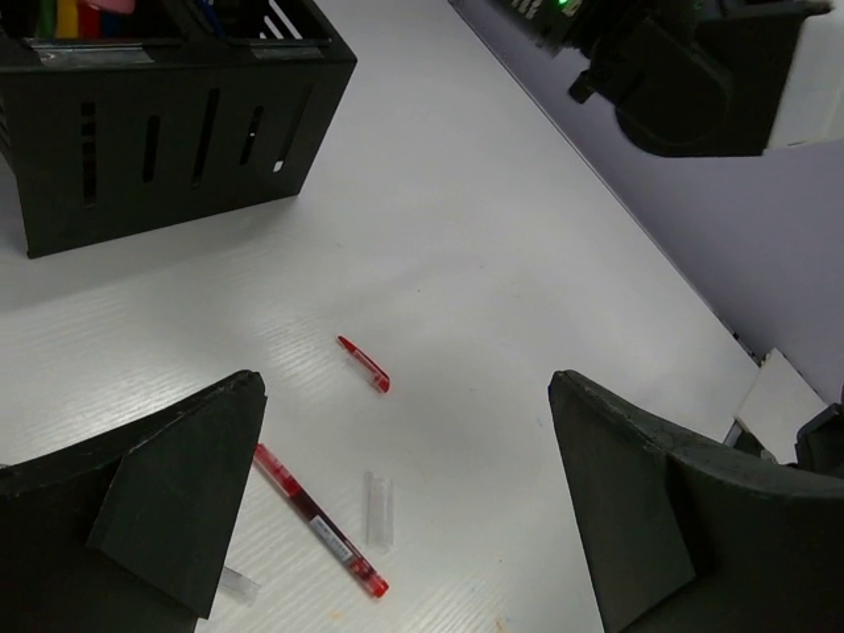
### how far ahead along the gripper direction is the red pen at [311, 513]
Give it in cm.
1.9 cm

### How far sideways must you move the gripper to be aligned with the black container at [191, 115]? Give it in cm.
11.9 cm to the left

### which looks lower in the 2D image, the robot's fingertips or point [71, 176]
the robot's fingertips

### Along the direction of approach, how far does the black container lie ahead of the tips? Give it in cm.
17.9 cm

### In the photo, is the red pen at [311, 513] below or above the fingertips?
below

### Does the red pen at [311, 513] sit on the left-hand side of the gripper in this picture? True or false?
true

